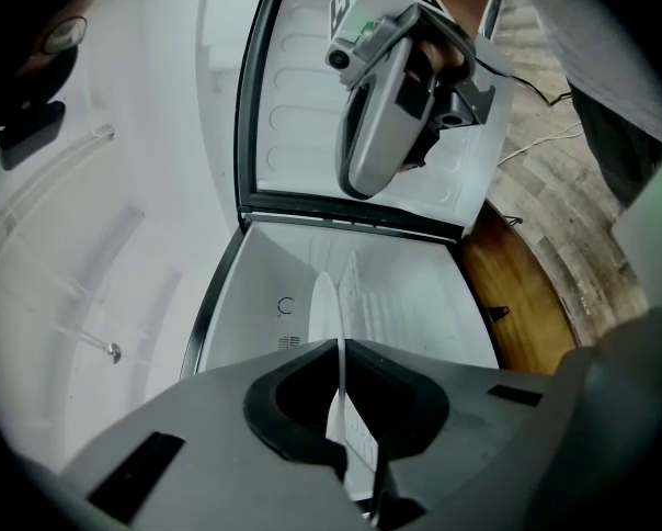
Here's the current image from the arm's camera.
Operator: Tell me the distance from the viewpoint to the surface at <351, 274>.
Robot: 401 millimetres
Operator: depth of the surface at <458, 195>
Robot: 287 millimetres
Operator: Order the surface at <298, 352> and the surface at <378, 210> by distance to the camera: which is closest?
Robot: the surface at <298, 352>
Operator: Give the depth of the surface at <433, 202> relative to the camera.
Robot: 305 millimetres
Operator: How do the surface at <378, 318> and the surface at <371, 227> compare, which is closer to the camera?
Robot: the surface at <371, 227>
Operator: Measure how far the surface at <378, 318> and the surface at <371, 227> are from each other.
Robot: 299 millimetres
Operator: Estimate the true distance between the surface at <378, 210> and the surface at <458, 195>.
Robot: 193 millimetres
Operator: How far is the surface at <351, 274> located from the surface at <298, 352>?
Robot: 323 millimetres
